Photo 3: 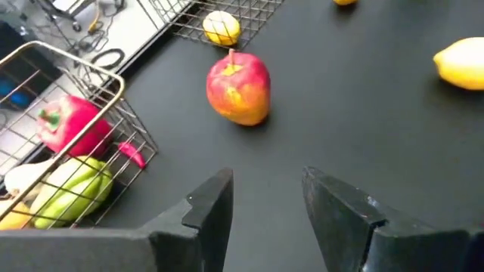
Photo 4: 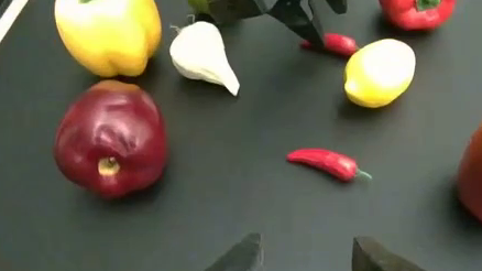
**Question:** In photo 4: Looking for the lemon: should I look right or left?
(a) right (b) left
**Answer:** a

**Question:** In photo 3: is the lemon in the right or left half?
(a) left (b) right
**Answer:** b

